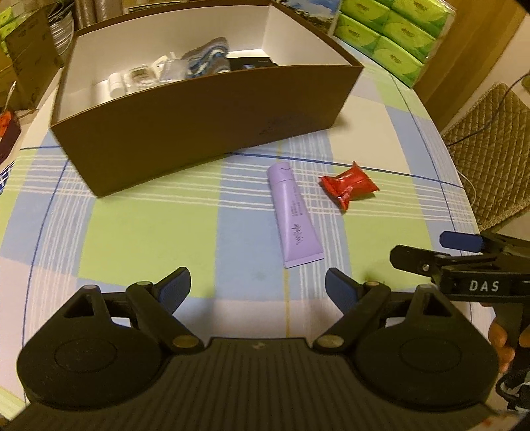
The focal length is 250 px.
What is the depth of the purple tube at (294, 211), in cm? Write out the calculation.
Physical size ≈ 11.3 cm
Endpoints: (285, 162), (304, 264)
Apparent size = √((304 − 285)² + (264 − 162)²) = 104 px
Distance = focal length × physical size ÷ apparent size = 250 × 11.3 ÷ 104 = 27.2 cm
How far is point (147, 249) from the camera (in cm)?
22.7
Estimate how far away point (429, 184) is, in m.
0.339
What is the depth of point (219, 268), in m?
0.232
